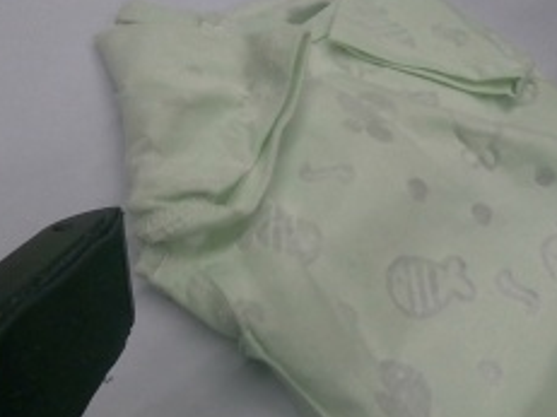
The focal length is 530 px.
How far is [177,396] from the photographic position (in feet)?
0.471

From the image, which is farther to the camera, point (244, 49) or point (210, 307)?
point (244, 49)

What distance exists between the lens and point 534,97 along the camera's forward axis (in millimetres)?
236

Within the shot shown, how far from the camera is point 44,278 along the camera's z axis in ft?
0.229

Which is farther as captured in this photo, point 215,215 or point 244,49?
point 244,49

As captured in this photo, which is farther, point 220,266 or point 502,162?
point 502,162

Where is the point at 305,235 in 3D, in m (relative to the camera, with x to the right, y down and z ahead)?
(0.009, 0.009, 0.177)

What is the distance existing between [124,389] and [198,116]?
93 millimetres

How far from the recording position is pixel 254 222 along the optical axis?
0.575 feet

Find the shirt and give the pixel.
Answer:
(389,206)

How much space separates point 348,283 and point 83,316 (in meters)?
0.106

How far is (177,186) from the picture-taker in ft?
0.545

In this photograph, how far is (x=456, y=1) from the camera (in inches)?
10.98

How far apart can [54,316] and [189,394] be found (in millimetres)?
83

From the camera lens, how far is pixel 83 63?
20.9cm

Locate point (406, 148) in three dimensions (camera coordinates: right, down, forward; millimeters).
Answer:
(52, -24, 206)

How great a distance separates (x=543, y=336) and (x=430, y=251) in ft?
0.151

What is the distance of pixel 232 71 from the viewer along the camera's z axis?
0.210m
